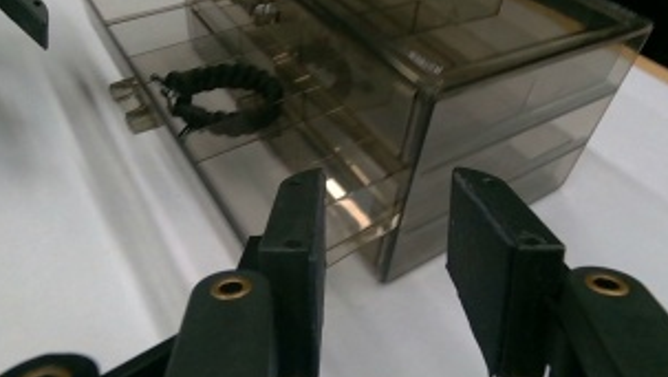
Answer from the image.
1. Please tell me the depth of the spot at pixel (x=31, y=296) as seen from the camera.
The depth is 203 millimetres.
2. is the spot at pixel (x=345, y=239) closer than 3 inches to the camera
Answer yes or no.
No.
